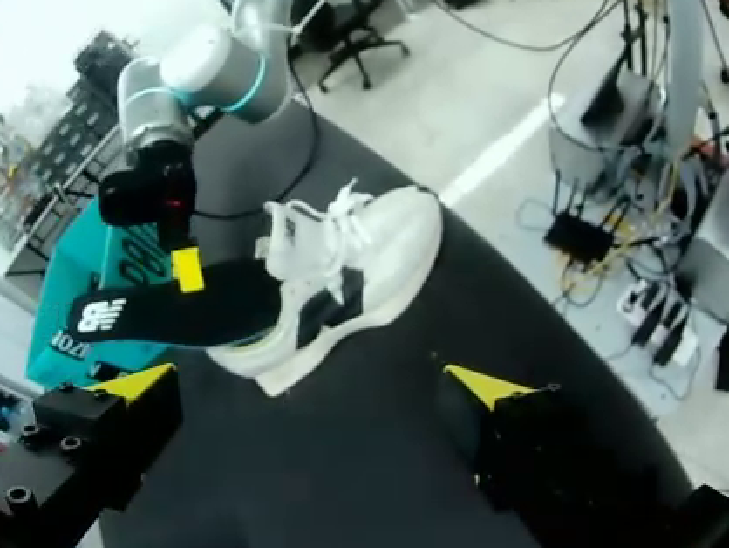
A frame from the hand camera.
**Question:** Roughly how much farther back than the shoe at (x=354, y=271) is the spot at (x=368, y=105)?
**Answer:** 1644 mm

**Question:** What distance separates the spot at (x=368, y=105) from the shoe at (x=354, y=271)?
**Answer:** 1913 mm

**Question:** distance from camera to the spot at (x=405, y=32)?
**Answer:** 2301 mm

**Question:** Roughly how far is the spot at (x=532, y=199) from the spot at (x=365, y=501) in the actual scene?
**Answer:** 1091 mm

**Question:** Tell me the distance from the viewpoint to the spot at (x=456, y=494).
**Answer:** 271 mm

